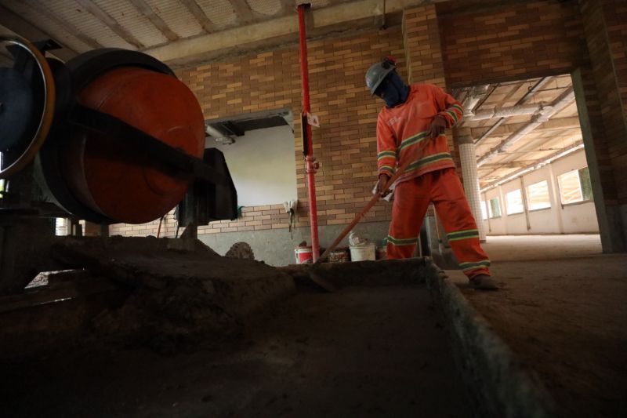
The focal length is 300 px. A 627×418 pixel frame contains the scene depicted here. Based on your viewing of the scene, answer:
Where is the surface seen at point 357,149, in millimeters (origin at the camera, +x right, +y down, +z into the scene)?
(748, -1007, 5023)

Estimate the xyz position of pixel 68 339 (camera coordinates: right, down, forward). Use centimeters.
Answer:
(-92, 49, 112)

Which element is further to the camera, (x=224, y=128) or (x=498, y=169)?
(x=498, y=169)

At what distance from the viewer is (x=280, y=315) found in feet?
5.22

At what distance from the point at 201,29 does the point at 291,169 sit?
368 centimetres

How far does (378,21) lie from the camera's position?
16.6ft

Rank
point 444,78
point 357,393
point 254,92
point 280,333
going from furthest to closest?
point 254,92, point 444,78, point 280,333, point 357,393

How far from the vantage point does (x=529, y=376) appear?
461 mm

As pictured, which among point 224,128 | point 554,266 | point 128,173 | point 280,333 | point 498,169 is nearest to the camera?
point 280,333

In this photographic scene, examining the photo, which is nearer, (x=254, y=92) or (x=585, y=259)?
(x=585, y=259)

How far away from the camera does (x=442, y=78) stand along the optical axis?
4.50m

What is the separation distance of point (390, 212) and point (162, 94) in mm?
3763

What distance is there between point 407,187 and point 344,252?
2225 millimetres

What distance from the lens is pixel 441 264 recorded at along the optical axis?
421 cm

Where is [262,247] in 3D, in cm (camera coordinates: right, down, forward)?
(-91, 68, 528)

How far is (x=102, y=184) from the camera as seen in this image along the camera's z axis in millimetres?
1488

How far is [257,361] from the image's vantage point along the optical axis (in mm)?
1066

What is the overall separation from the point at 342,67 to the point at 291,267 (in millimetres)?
4221

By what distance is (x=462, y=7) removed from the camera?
16.1ft

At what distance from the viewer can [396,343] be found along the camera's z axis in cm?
117

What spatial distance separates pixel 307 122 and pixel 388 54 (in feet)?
6.95

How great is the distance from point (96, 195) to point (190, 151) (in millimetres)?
597
